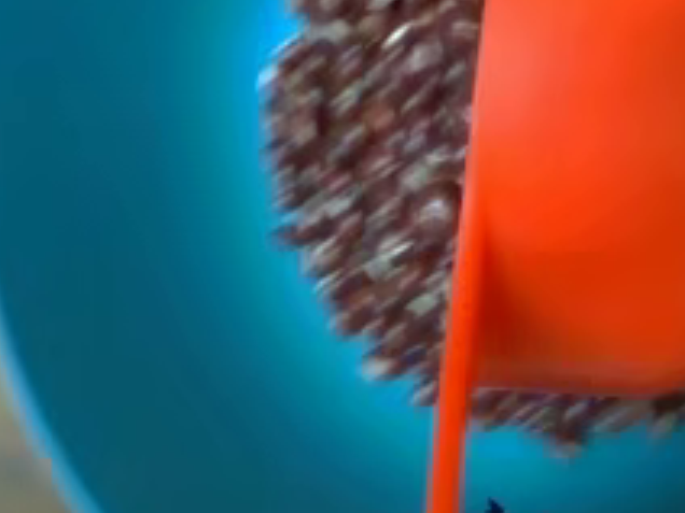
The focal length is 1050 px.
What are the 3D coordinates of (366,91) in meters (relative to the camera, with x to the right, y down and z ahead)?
(0.005, -0.032, 0.201)

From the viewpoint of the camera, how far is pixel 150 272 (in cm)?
20.8

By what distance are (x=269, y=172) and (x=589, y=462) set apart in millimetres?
87

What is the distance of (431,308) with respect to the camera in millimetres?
201

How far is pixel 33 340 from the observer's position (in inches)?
7.49

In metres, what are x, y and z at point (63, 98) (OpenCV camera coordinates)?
(-0.051, -0.029, 0.198)

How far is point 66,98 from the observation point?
0.651 ft

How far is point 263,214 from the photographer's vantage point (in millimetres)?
222

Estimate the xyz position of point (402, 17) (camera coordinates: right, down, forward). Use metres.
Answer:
(0.011, -0.045, 0.194)

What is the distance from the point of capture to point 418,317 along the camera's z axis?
20.4cm

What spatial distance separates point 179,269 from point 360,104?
49 mm

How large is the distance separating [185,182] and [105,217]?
19 millimetres

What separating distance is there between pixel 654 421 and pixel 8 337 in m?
0.114

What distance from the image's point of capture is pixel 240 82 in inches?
8.68

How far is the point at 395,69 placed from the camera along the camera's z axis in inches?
7.70

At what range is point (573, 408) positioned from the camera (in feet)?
0.630
